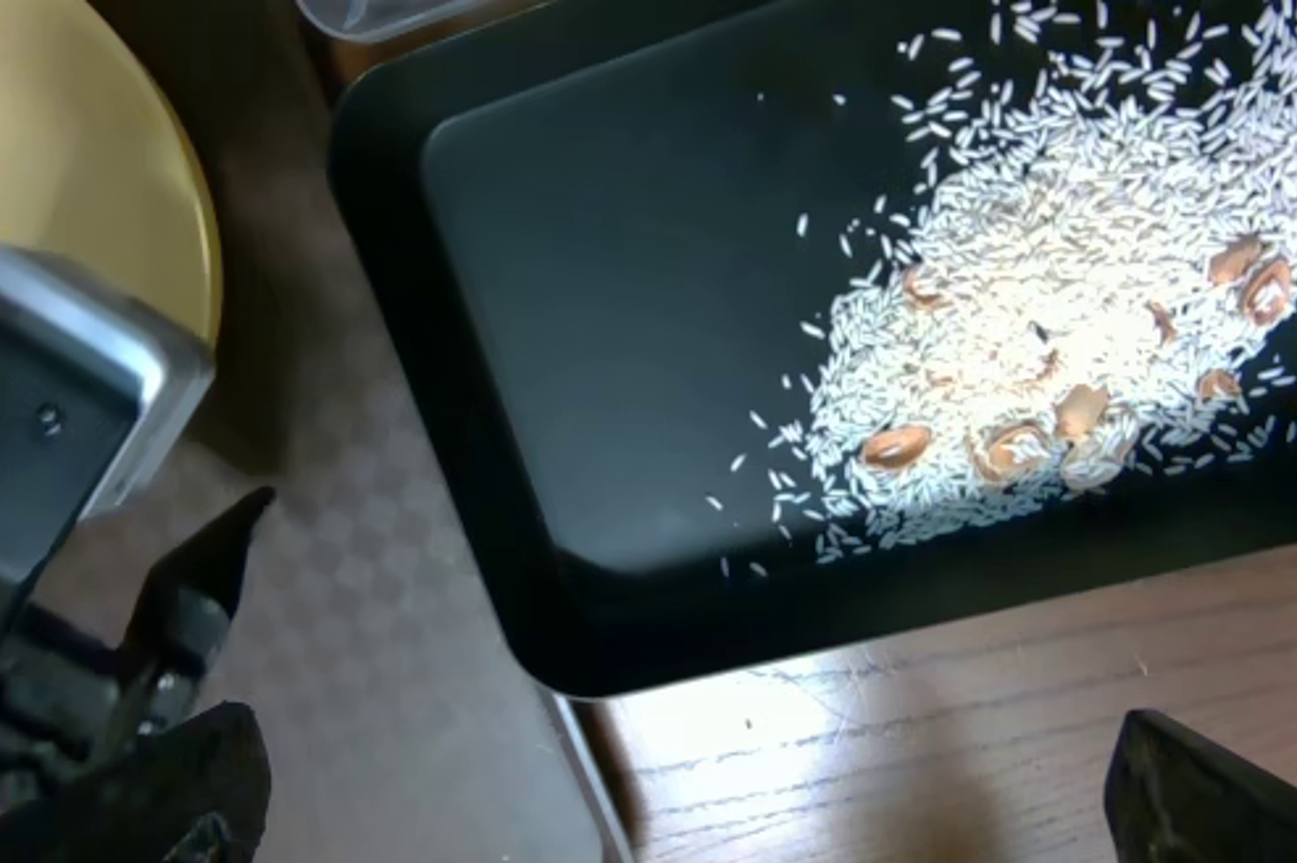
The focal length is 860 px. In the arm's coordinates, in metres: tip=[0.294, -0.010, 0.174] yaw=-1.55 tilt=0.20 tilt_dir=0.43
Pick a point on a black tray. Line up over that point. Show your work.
Black tray: pixel (593, 153)
Spot straight below the gripper: (726, 440)
Gap right in the image ≈ -0.041 m
Gap up in the image ≈ 0.086 m
Image right, in the arm's axes = (cos(yaw), sin(yaw)) = (cos(-1.55), sin(-1.55)) = (0.021, -1.000)
Image up, in the arm's axes = (-sin(yaw), cos(yaw)) = (1.000, 0.021)
Move = gap right × image right + gap up × image up = -0.041 × (0.021, -1.000) + 0.086 × (1.000, 0.021) = (0.085, 0.043) m
Target = tip + move = (0.294, -0.010) + (0.085, 0.043) = (0.379, 0.033) m
Length of the move = √(0.085² + 0.043²) = 0.095 m
Lined up before moving (within 0.02 m)? 0.095 ≥ 0.02, so no
